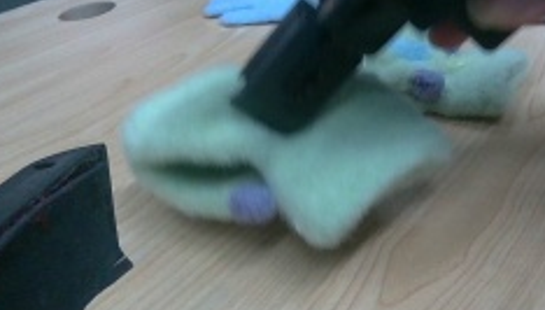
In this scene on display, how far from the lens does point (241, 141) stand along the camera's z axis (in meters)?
0.17

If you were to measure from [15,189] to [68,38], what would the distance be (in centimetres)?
36.9

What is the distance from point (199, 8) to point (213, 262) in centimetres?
29.5

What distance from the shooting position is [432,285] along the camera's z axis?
0.16 m

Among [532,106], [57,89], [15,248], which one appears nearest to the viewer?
[15,248]

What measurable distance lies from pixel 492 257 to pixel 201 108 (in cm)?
11.2

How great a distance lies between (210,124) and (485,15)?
9.3cm

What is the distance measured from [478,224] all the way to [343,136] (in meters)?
0.06

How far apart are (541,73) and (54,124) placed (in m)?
0.27

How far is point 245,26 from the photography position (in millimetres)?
378

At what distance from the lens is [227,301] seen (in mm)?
169

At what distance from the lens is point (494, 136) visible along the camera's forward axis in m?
0.22

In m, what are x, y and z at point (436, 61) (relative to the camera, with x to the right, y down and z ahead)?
(0.091, -0.051, 0.272)

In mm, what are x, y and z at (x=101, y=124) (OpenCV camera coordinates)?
(-92, -17, 283)

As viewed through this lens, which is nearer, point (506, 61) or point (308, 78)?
point (308, 78)

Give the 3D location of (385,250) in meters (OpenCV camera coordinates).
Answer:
(0.040, 0.034, 0.176)

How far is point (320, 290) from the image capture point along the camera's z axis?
16.6 centimetres

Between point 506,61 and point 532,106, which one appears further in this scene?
point 506,61

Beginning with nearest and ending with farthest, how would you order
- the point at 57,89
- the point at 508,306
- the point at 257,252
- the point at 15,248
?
the point at 15,248 → the point at 508,306 → the point at 257,252 → the point at 57,89

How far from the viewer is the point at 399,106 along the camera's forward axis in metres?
0.17

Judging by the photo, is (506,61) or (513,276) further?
(506,61)

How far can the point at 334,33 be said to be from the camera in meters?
0.13

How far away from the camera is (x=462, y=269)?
164 mm
